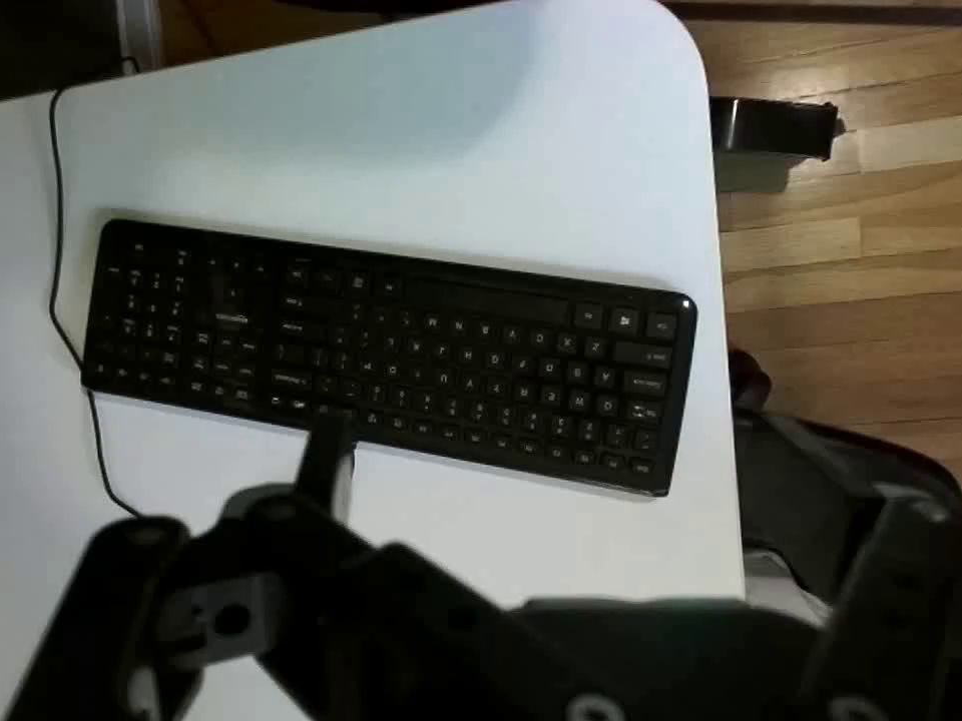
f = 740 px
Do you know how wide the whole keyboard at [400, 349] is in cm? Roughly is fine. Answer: 14 cm
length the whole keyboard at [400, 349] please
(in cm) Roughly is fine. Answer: 45 cm
